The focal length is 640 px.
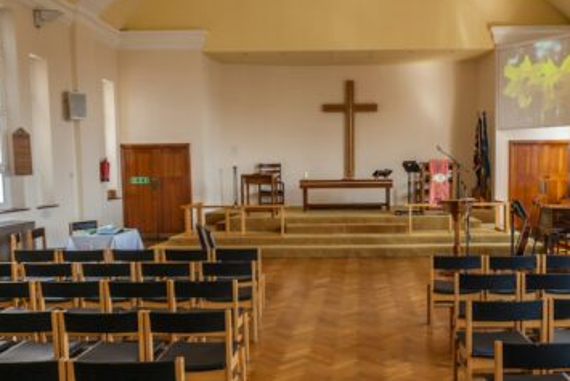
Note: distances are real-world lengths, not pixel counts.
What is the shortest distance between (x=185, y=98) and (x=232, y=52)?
1161 millimetres

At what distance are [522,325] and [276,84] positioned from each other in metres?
10.1

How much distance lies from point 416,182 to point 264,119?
3.34 meters

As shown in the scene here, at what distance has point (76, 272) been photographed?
14.7 feet

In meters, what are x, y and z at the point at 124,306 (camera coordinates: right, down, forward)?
(-1.14, 0.85, 4.79)

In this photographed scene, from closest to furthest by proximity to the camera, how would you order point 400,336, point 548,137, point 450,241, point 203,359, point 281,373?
1. point 203,359
2. point 281,373
3. point 400,336
4. point 450,241
5. point 548,137

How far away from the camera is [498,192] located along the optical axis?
11180 mm

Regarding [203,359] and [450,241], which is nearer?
[203,359]

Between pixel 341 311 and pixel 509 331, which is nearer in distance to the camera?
pixel 509 331

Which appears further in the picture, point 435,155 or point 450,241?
point 435,155

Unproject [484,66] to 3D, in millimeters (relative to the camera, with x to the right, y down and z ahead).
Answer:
(3843, -2359, 12157)

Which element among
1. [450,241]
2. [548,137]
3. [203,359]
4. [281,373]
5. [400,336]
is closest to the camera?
[203,359]

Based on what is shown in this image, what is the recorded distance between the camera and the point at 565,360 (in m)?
2.26

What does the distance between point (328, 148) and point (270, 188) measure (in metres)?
1.51

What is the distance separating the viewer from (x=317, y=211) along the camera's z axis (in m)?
11.6

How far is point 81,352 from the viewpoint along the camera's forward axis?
3.38 metres

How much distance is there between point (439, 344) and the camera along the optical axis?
4.64m

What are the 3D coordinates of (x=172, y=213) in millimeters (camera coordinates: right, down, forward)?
(-1980, 428, 11936)

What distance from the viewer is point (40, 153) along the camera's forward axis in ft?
29.9

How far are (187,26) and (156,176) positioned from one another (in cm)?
267

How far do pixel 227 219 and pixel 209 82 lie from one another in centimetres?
314

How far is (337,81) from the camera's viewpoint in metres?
13.2

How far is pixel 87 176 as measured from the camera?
10.1 metres
